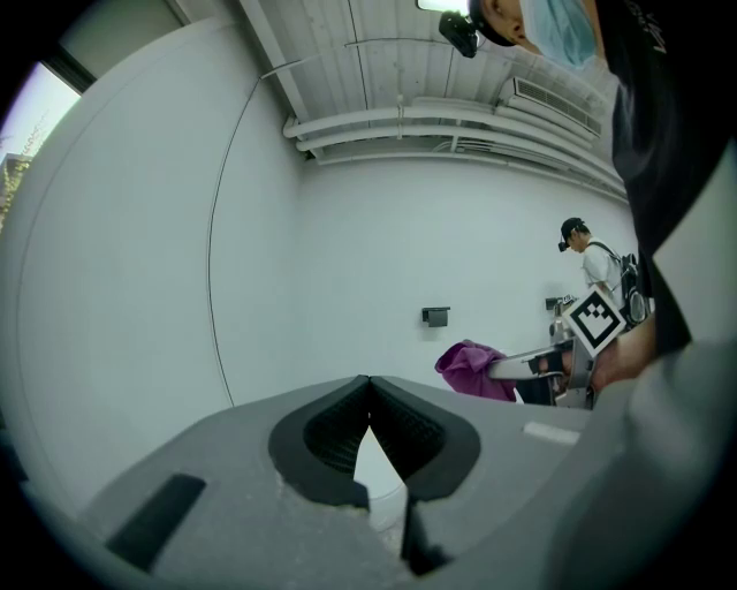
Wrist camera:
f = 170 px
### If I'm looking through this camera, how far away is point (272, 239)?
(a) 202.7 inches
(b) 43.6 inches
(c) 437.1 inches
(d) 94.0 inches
(b)

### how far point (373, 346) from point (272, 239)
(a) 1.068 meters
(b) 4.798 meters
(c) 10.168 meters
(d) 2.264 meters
(a)

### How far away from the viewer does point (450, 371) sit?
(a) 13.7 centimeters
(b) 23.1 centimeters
(b)

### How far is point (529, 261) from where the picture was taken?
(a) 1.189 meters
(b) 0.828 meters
(a)

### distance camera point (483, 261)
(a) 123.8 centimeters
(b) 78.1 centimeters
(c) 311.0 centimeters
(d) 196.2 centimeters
(a)

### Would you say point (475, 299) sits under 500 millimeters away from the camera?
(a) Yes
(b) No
(b)

